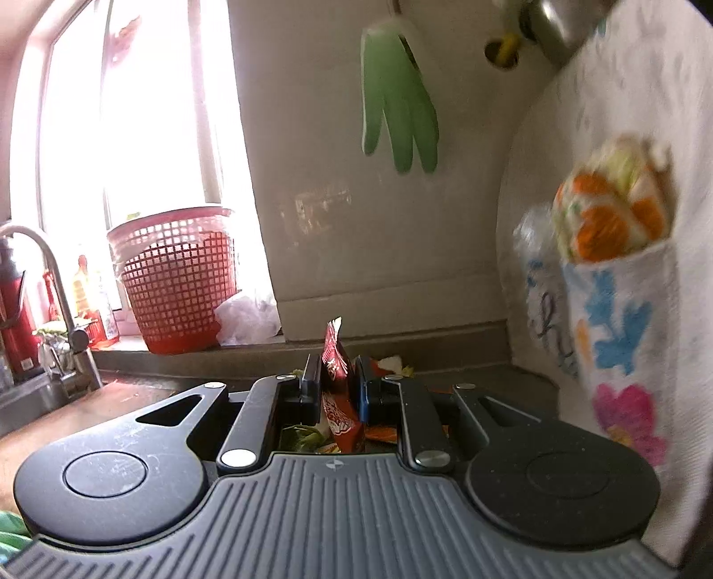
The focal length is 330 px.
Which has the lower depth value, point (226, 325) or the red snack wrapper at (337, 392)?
The red snack wrapper at (337, 392)
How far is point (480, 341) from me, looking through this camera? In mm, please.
361mm
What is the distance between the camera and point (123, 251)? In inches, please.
16.5in
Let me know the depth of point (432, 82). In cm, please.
32.4cm
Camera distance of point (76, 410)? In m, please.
0.350m
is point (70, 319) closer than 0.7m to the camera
Yes
